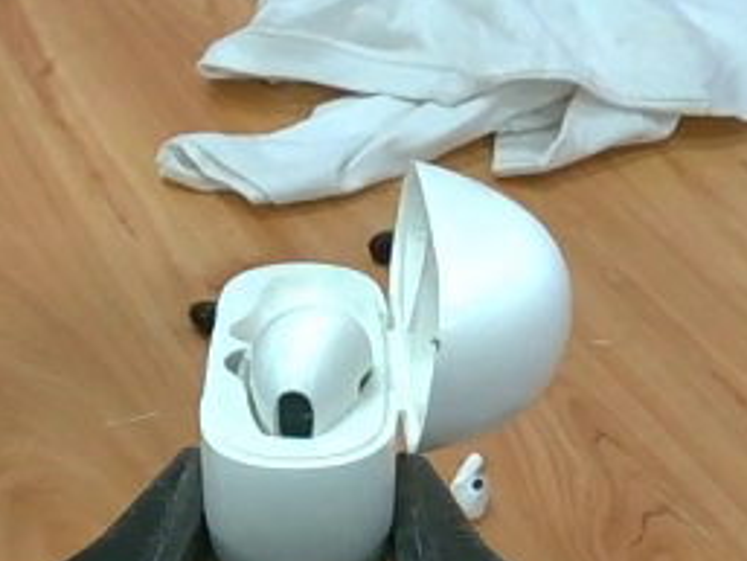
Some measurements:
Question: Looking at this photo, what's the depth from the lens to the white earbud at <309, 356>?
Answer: ~116 millimeters.

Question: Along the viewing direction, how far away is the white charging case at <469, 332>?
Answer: ~109 millimeters.

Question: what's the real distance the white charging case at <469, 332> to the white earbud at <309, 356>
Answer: ~17 millimeters.

